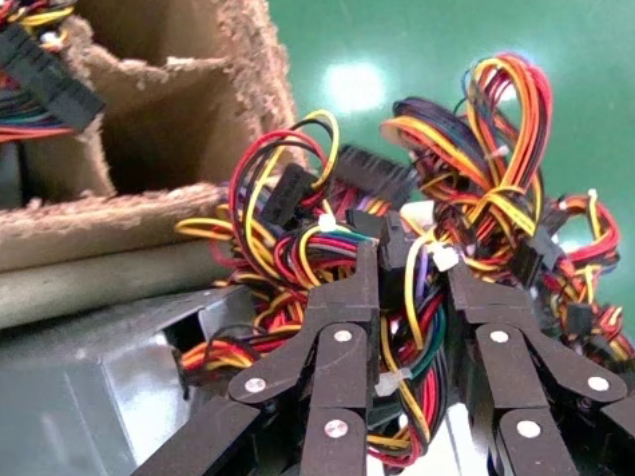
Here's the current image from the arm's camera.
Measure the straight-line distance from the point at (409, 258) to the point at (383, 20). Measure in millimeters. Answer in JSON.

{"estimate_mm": 1802}

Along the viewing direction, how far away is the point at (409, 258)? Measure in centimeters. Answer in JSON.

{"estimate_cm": 14.5}

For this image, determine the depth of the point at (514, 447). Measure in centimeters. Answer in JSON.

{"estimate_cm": 8.0}

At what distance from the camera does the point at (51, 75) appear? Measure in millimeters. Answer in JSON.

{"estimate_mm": 276}

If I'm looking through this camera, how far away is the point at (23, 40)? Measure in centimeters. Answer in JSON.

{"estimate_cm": 27.3}

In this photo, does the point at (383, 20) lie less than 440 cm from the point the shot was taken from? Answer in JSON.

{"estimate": true}

